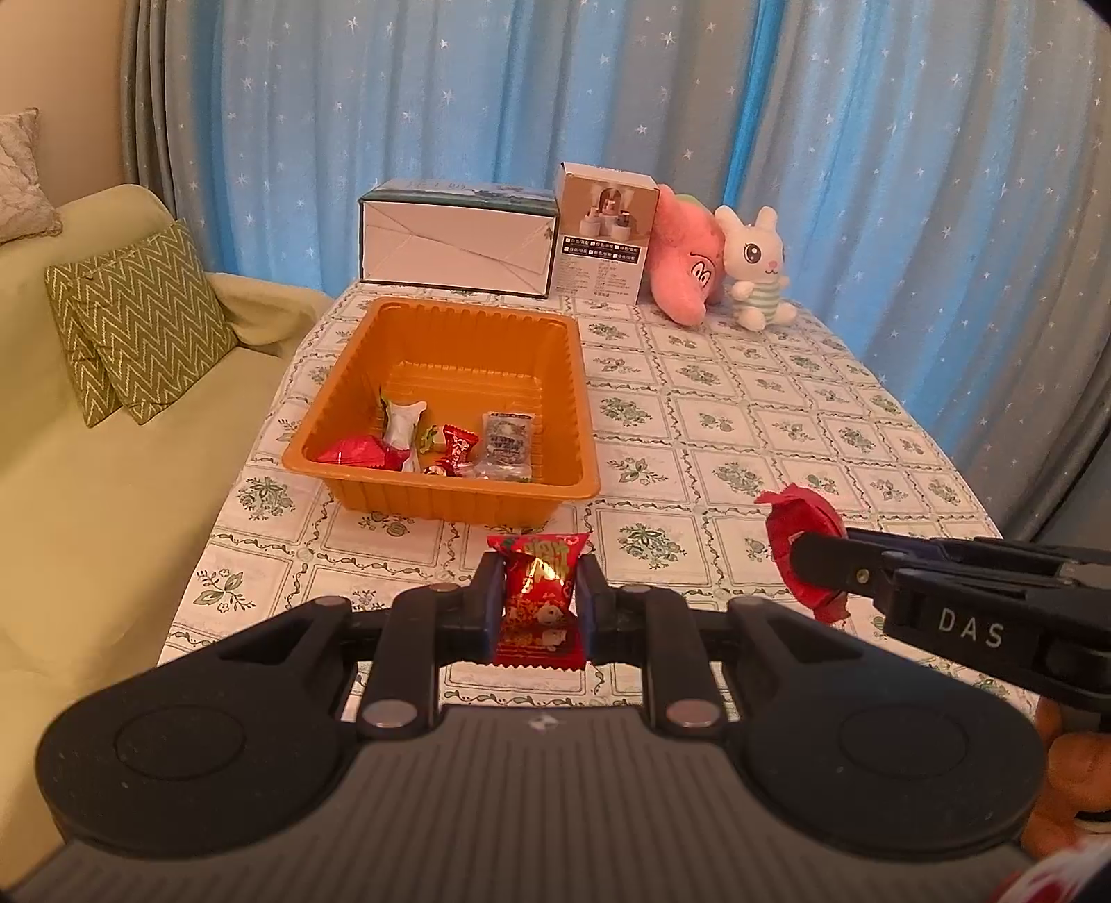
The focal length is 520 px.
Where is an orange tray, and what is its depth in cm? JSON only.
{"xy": [464, 358], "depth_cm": 54.3}
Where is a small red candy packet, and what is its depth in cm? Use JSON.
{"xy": [800, 512], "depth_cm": 18.7}
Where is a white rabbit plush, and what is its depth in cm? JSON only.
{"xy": [754, 249], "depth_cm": 67.8}
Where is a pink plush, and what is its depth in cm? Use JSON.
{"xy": [685, 264], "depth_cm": 71.3}
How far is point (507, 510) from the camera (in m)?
0.36
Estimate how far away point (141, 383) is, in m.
0.87
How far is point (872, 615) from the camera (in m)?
0.35
